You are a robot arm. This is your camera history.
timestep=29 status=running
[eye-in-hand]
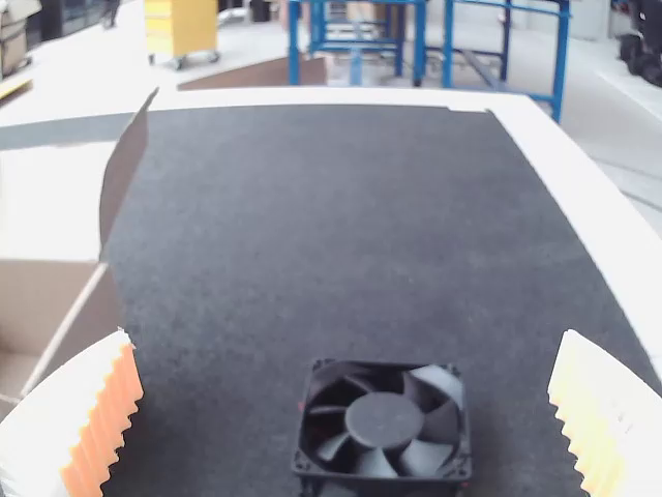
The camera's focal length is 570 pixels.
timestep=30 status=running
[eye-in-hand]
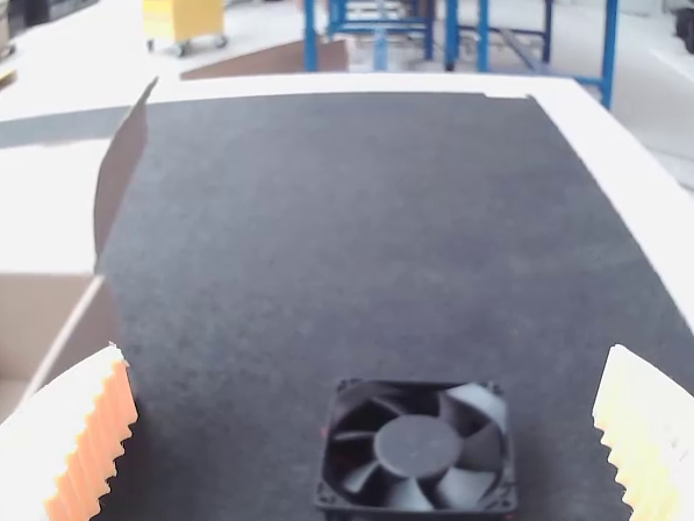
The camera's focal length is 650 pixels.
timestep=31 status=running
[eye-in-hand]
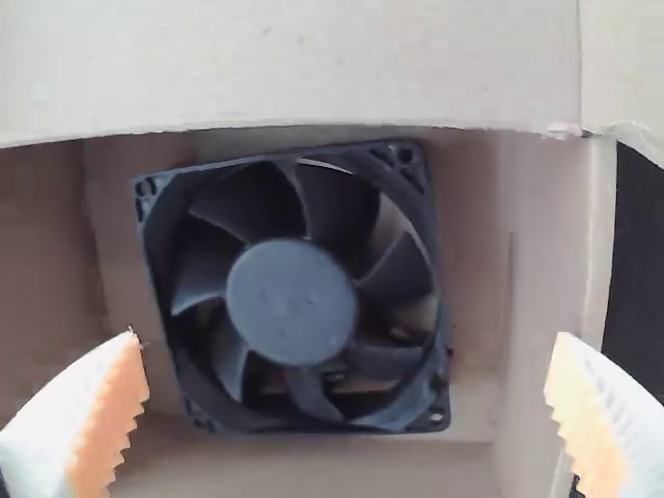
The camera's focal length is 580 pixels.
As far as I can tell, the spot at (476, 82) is 3.6 inches from the camera.
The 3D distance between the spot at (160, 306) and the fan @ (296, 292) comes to 1.9 inches.
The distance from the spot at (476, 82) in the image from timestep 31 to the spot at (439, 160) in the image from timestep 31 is 3.8 inches.
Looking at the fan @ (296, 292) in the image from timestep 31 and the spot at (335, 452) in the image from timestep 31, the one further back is the spot at (335, 452) in the image from timestep 31.
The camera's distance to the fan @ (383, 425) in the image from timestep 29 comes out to 12.0 inches.
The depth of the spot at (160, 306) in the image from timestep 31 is 7.2 inches.
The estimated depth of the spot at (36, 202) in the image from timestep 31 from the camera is 7.0 inches.
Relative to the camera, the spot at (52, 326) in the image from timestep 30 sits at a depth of 14.3 inches.
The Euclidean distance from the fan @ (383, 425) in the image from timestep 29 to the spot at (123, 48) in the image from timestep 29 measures 273.9 inches.
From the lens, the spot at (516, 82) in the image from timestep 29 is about 168.6 inches away.
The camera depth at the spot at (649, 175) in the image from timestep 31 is 7.1 inches.
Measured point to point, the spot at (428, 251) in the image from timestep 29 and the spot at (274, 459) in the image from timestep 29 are 10.7 inches apart.
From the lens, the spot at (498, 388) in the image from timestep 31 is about 8.1 inches away.
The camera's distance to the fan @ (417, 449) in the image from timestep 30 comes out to 12.0 inches.
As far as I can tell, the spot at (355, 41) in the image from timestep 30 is 200.2 inches from the camera.
